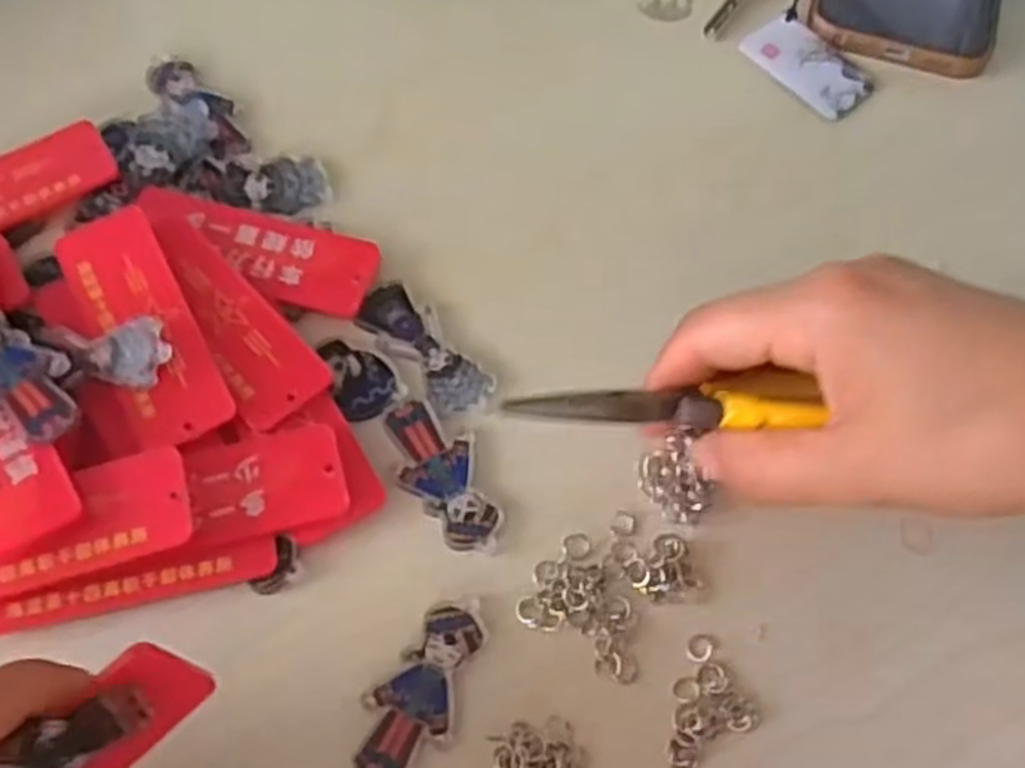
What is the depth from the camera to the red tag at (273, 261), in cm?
31.7
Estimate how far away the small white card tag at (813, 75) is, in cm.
37.4
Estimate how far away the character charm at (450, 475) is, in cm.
29.0
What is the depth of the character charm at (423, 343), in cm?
30.8
